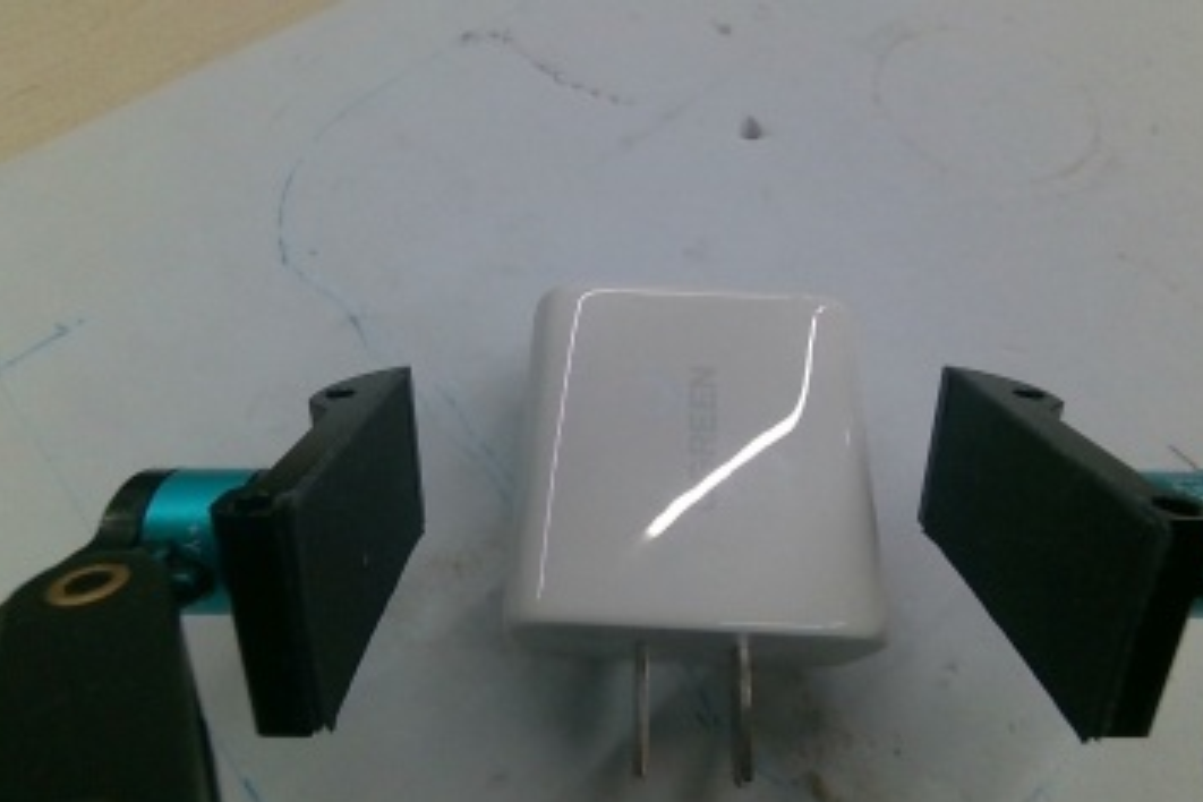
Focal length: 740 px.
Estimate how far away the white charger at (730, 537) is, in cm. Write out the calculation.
True span: about 4.5 cm
Endpoints: (517, 528), (874, 544)
Apparent span = sqrt((874 - 517)^2 + (544 - 528)^2) = 357 px
Depth = focal length * true span / apparent span = 740 * 4.5 / 357 = 9.3 cm
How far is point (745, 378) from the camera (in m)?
0.102
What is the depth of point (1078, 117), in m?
0.163
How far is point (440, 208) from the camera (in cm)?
14.6
